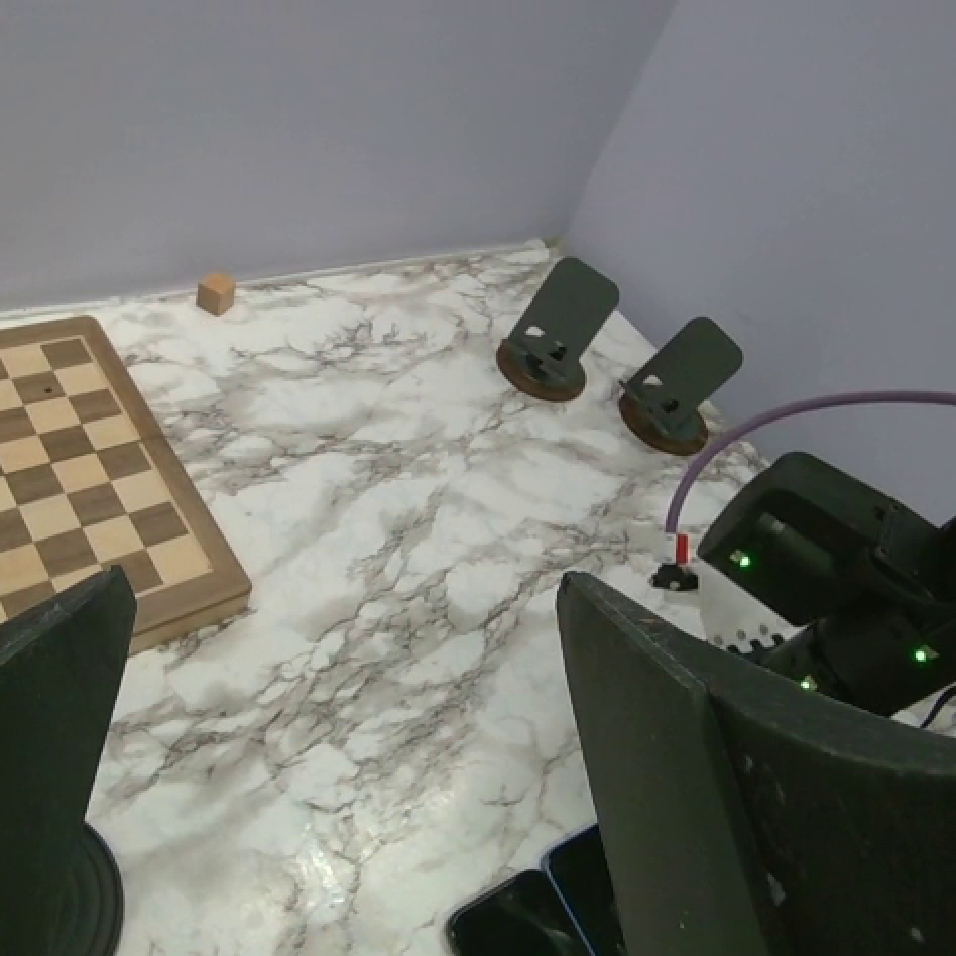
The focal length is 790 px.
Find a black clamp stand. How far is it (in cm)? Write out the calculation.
Position in the image: (539, 357)
Edge pixels: (524, 393), (602, 275)
Size in the image = √((602 − 524)² + (393 − 275)²) = 141 px
Actual size ≈ 12.8 cm
Depth = focal length × actual size / size in the image = 790 × 12.8 / 141 = 71.7 cm
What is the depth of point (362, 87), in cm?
67.9
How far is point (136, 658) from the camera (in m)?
0.492
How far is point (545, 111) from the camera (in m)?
0.814
